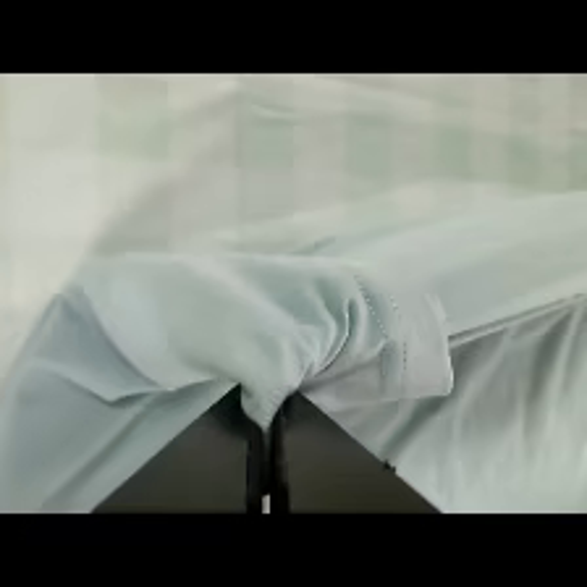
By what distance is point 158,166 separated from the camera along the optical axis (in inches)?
12.55

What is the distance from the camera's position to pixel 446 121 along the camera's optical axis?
0.428 meters

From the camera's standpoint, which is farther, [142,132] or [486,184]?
[486,184]

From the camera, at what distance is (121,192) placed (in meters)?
0.309

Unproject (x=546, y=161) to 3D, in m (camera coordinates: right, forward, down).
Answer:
(0.211, 0.488, -0.111)

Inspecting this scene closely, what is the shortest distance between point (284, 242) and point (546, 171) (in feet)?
0.824

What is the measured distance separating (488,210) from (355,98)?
140mm

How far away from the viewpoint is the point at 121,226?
12.17 inches

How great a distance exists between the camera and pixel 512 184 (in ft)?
1.534

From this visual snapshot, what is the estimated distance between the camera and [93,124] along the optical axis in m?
0.301

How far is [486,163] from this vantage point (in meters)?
0.451

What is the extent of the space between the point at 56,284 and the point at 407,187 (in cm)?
23.2

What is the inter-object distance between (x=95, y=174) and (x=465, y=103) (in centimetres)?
26.8

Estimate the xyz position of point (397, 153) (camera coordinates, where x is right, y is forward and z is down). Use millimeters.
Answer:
(79, 405, -97)

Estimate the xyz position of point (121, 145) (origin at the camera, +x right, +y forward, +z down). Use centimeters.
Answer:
(-7.4, 30.9, -7.8)

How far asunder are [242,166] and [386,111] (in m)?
0.114

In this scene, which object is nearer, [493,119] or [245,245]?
[245,245]

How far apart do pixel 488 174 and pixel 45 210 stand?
31.1 centimetres

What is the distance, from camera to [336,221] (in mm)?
381

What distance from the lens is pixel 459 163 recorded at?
43.6 centimetres
